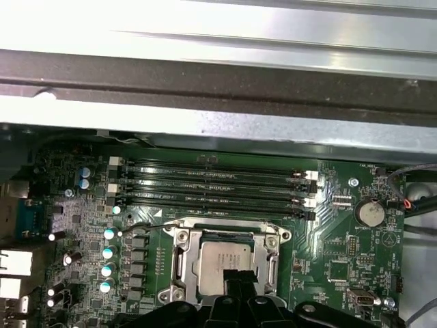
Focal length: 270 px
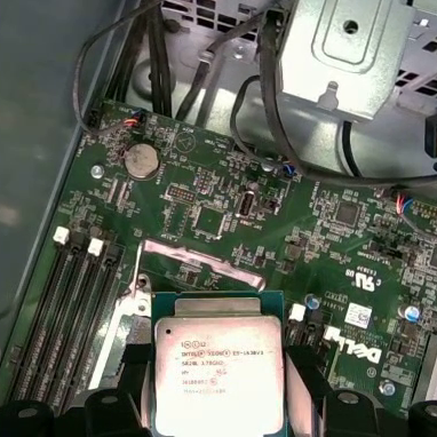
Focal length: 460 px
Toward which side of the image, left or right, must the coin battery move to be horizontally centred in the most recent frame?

Right

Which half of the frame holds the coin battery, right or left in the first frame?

Right

